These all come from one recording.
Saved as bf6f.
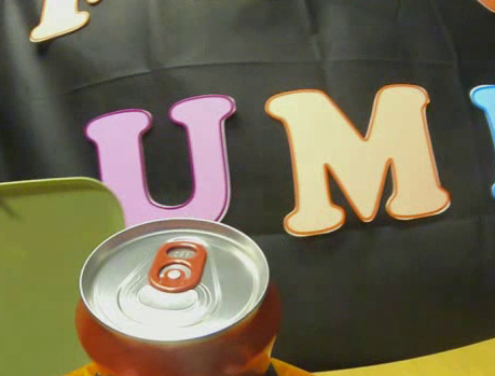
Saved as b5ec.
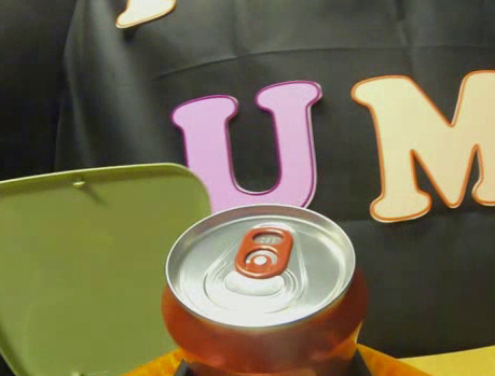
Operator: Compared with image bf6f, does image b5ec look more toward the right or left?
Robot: left
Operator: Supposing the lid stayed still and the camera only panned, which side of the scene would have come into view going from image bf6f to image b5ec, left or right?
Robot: left
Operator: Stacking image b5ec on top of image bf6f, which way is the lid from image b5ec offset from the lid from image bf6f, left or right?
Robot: right
